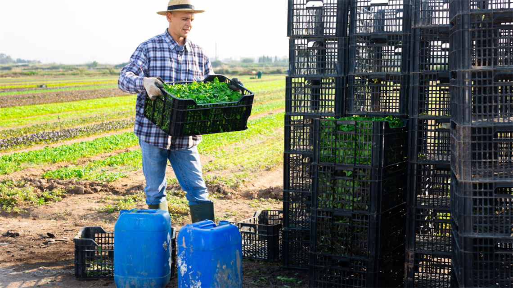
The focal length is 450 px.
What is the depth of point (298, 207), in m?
4.312
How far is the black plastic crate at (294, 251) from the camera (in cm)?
433.6
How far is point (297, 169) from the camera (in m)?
4.316
